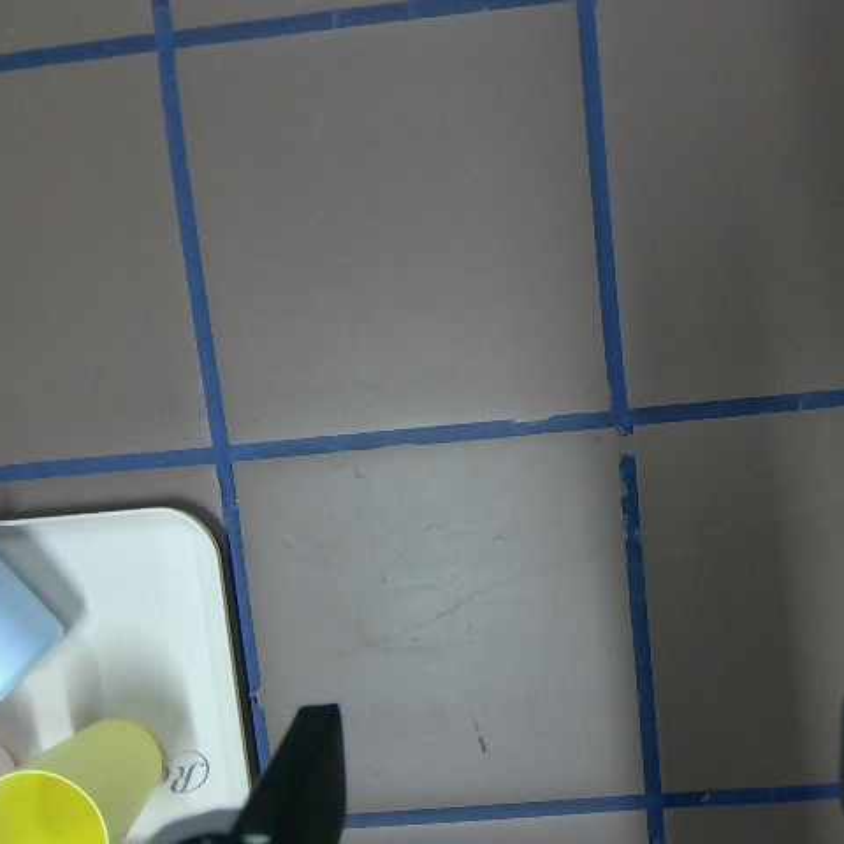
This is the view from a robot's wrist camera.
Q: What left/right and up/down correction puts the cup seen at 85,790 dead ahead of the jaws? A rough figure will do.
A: left by 0.25 metres / down by 0.17 metres
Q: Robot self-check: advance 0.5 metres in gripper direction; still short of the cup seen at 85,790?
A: no
